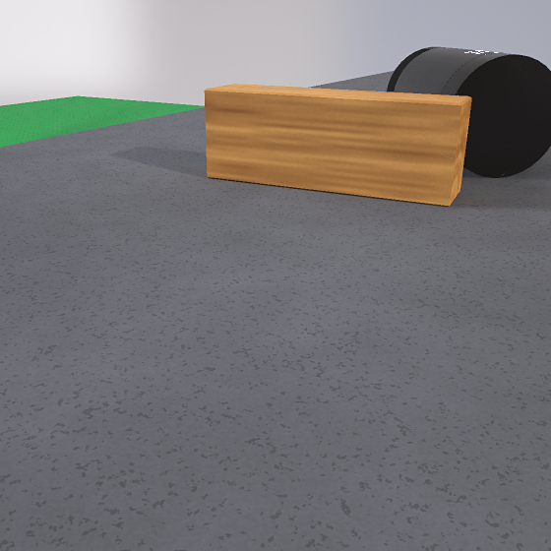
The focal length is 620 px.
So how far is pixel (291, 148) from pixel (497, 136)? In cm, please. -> 9.5 centimeters
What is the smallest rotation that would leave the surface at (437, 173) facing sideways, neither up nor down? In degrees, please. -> 0°
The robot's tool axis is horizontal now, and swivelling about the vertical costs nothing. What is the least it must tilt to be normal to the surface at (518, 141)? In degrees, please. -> 0°
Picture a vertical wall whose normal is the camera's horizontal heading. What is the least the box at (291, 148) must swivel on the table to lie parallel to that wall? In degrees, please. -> 24°
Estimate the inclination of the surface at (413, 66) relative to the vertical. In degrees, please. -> 42°
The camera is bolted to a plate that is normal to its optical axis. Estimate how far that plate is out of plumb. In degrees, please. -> 22°
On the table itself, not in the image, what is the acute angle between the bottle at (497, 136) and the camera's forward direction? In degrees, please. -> 8°
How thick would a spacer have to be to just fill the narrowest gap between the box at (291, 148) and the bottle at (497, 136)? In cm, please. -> 2.0 centimeters
